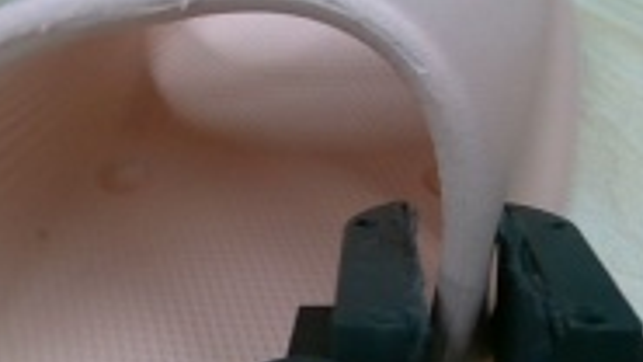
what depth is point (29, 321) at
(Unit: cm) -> Point (29, 321) sits 12.8 centimeters from the camera.
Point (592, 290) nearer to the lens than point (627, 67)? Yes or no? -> Yes.
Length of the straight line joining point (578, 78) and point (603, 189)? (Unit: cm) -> Point (603, 189) lies at a distance from point (578, 78) of about 3.5 centimeters.
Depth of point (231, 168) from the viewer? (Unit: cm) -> In this image, the depth of point (231, 168) is roughly 16.9 centimeters.
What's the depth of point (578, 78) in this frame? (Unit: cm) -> From the viewpoint of this photo, point (578, 78) is 17.8 centimeters away.
